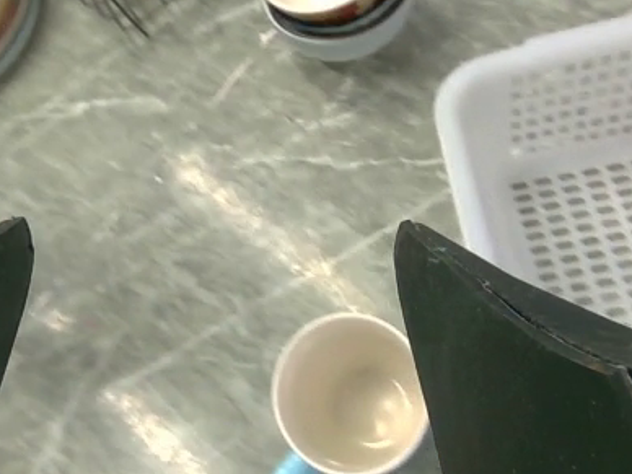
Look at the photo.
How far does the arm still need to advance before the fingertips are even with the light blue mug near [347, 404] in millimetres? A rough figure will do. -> 63mm
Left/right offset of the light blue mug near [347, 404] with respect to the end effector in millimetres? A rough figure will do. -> right 80mm
